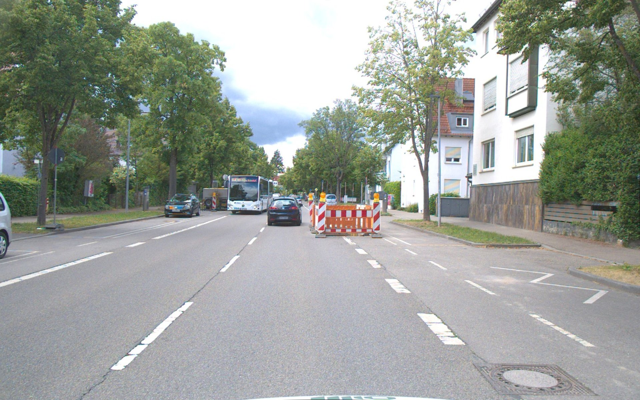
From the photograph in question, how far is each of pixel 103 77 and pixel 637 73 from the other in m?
16.9

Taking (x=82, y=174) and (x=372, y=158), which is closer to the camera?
(x=82, y=174)

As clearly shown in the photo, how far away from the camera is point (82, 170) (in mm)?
33929

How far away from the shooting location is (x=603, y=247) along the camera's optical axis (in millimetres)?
16073

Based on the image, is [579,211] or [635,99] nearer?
[635,99]

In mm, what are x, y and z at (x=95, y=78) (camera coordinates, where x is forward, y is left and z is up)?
(19597, 8380, 4091)

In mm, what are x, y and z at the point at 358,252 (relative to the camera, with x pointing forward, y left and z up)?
(14887, -921, -1479)

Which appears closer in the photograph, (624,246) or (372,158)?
(624,246)

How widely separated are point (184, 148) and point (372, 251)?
33176 mm

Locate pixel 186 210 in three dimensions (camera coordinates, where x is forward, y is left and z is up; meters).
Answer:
(35.38, 9.11, -0.87)

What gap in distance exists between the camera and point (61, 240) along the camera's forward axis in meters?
17.8

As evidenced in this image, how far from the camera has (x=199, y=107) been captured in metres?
47.3

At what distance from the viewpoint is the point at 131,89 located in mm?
19637

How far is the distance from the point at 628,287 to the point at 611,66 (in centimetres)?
464

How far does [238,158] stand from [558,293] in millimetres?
56289

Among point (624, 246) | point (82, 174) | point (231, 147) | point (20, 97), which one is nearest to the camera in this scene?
point (624, 246)

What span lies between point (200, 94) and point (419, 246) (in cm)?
2969

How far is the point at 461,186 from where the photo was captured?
46985 mm

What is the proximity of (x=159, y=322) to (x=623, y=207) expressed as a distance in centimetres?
1501

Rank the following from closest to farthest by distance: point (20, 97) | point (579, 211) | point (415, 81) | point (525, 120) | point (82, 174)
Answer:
point (579, 211), point (20, 97), point (525, 120), point (415, 81), point (82, 174)

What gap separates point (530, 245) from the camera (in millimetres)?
17026

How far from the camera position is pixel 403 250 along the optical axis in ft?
51.9

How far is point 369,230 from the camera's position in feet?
69.0
